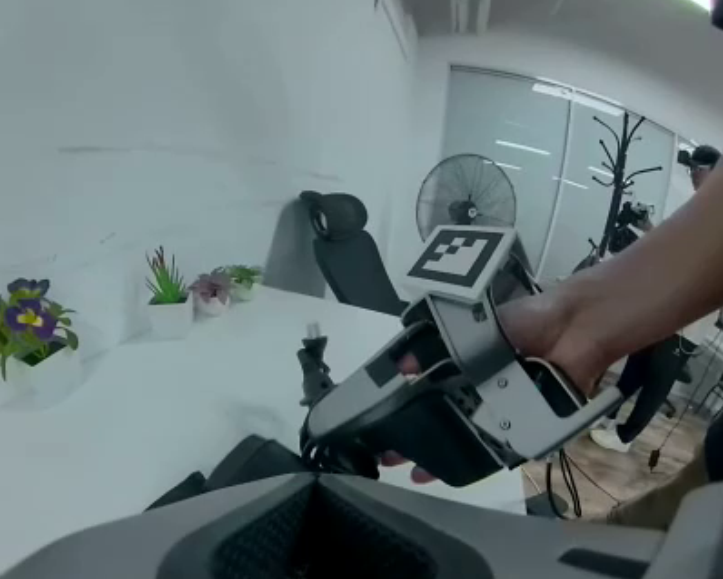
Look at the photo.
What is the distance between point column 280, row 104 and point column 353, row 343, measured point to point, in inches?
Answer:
It's about 25.4 in.
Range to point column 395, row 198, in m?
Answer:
Estimated at 2.094 m.
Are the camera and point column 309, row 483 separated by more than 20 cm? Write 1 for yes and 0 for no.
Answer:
0
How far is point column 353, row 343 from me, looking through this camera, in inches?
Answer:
Roughly 18.5 in from the viewpoint.
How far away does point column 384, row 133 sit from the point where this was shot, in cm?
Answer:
The depth is 157.3 cm.
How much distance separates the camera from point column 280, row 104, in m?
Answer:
The depth is 0.655 m.
